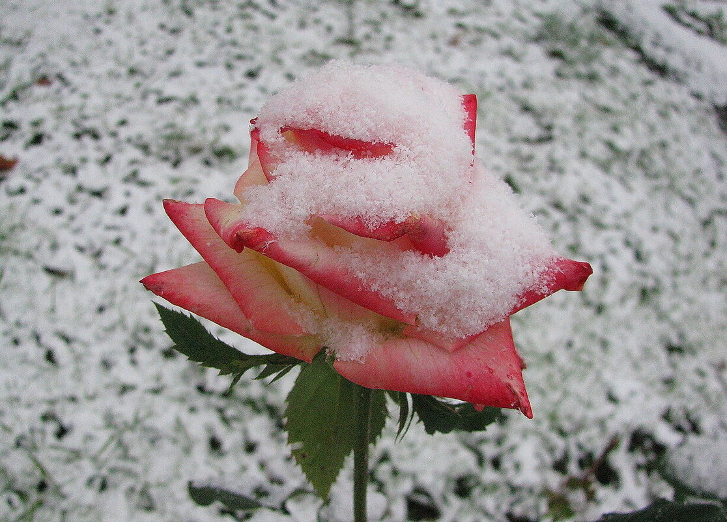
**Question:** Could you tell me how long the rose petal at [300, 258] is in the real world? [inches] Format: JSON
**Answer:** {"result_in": 1.7}

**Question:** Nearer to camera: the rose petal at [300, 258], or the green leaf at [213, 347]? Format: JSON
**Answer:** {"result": "rose petal"}

